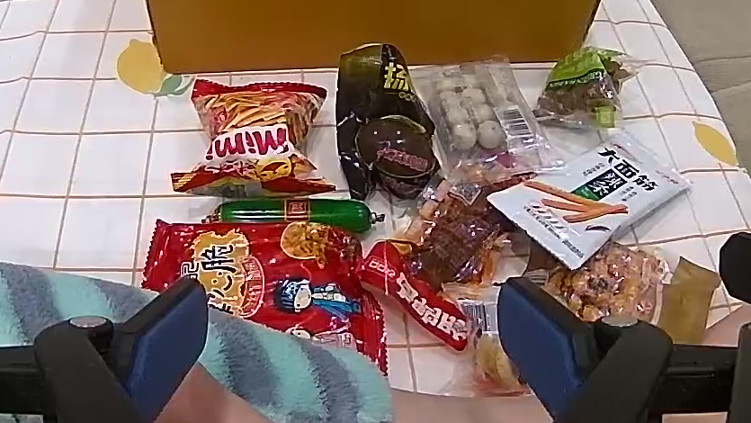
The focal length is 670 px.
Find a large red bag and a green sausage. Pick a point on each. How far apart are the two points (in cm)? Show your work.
Large red bag: at (268, 281), depth ≈ 31.8 cm
Green sausage: at (298, 210), depth ≈ 34.6 cm
Offset in the image plane ≈ 3.4 cm
Depth offset = 34.6 − 31.8 = 2.8 cm
Straight-line distance = √(offset in the image plane² + depth offset²) = √(3.4² + 2.8²) = 4.4 cm
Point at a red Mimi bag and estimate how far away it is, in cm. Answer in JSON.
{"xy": [260, 139], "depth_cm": 34.4}
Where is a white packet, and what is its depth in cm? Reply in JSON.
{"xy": [585, 202], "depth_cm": 35.7}
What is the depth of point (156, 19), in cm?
40.6
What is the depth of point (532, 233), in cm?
33.4
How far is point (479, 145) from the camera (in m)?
0.396
